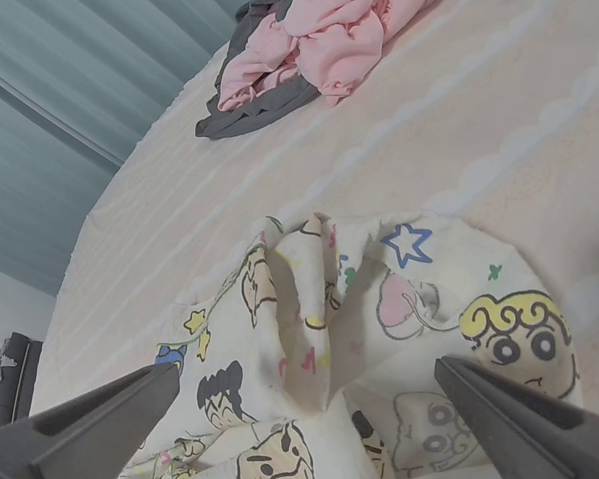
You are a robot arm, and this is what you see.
closer to viewer the spot at pixel (64, 232) vs the spot at pixel (388, 391): The spot at pixel (388, 391).
farther item, the spot at pixel (354, 14) vs the spot at pixel (281, 55): The spot at pixel (281, 55).
the spot at pixel (441, 463)-to-spot at pixel (314, 193) depth gap: 4.8 in.
the spot at pixel (464, 14) camera depth: 7.3 in.
est. distance the spot at pixel (281, 55) to the spot at pixel (314, 193): 7.6 in.
the spot at pixel (354, 14) / the spot at pixel (464, 14) distance: 3.9 in.
straight-line distance the spot at pixel (64, 232) to the spot at pixel (441, 463): 91.8 in.
